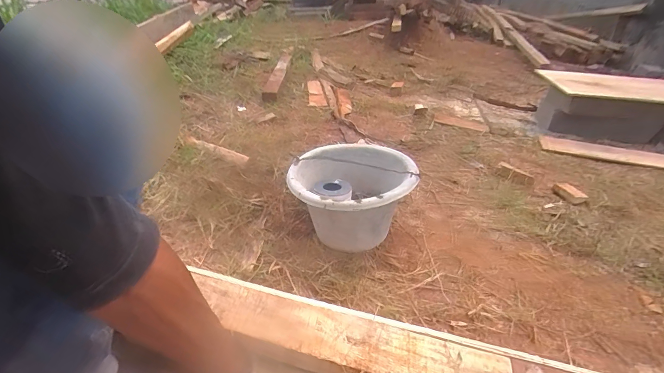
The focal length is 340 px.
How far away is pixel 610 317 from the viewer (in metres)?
0.580

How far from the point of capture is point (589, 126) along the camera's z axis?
4.015ft

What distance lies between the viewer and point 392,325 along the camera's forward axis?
40.3 centimetres

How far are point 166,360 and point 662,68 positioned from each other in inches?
111.16

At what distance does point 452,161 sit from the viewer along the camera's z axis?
103.0 centimetres

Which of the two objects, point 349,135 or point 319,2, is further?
point 319,2

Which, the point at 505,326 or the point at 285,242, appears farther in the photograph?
the point at 285,242

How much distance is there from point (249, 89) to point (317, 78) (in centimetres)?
31.0

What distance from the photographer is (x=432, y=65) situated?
183.6 cm

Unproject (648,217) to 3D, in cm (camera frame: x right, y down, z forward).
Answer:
(79.0, 7.9, 85.1)

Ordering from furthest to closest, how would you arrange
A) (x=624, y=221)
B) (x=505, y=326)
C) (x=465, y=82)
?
(x=465, y=82), (x=624, y=221), (x=505, y=326)

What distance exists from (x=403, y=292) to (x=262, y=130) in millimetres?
703

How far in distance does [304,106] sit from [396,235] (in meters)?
0.693

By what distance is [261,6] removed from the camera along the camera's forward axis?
2.494m

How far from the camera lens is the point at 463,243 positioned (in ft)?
2.298

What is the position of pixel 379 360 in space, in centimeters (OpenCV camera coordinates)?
(5.1, 18.8, 36.8)

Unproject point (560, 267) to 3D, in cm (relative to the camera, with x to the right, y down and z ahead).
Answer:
(45.0, 16.0, 67.2)

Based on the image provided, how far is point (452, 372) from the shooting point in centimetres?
36.1

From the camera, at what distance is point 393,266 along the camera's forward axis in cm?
65.7

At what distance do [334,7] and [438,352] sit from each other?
239.6cm

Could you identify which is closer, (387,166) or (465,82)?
(387,166)

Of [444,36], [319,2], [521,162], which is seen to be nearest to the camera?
[521,162]

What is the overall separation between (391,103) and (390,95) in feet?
0.112
